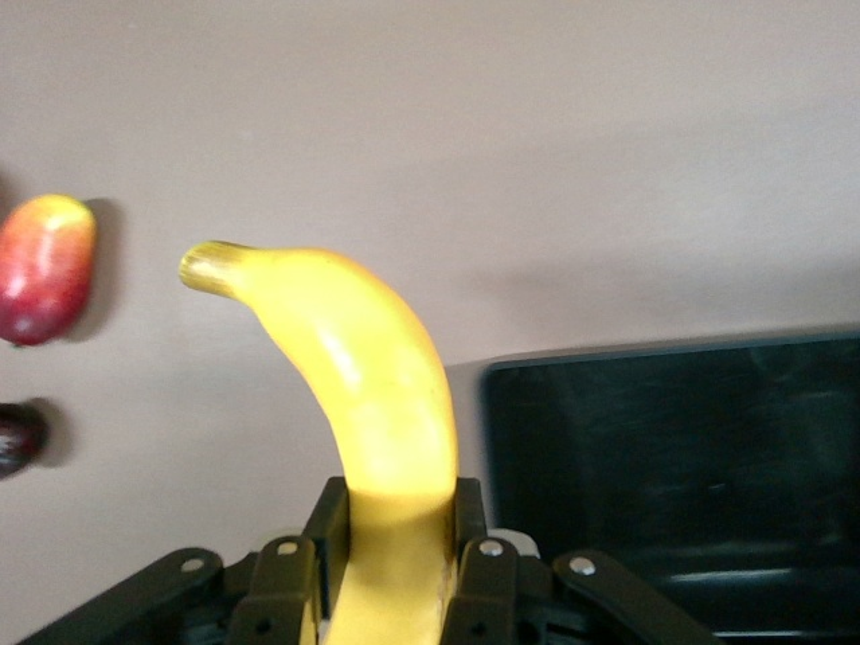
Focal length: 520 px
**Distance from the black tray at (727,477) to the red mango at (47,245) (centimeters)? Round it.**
Approximately 52 centimeters.

